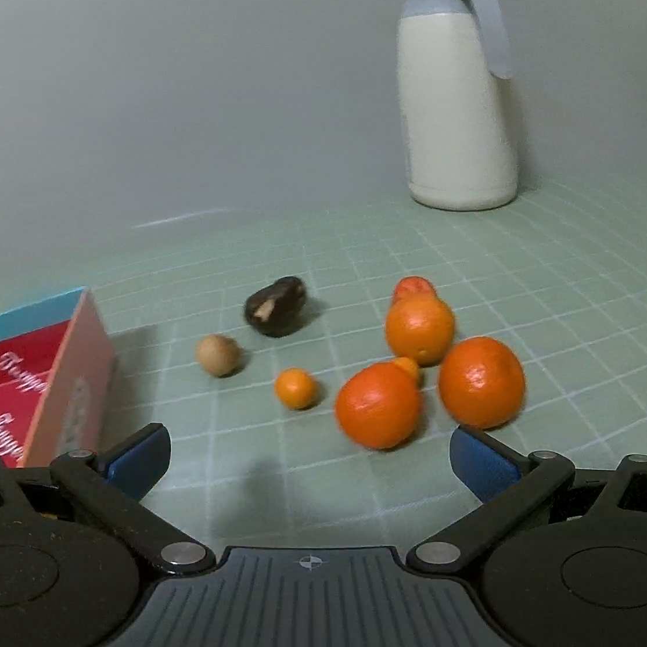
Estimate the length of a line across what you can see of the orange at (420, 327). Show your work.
Actual size: about 3.7 cm
Edges: (408, 358), (434, 295)
Size in the image = sqrt((434 - 408)^2 + (358 - 295)^2) = 68 px
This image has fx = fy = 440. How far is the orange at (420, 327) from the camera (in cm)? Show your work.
Distance = focal length * actual size / size in the image = 440 * 3.7 / 68 = 23.9 cm
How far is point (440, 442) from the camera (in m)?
0.193
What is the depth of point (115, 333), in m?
0.335
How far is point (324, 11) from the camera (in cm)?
41.9
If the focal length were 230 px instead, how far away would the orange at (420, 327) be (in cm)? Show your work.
Distance = focal length * actual size / size in the image = 230 * 3.7 / 68 = 12.5 cm
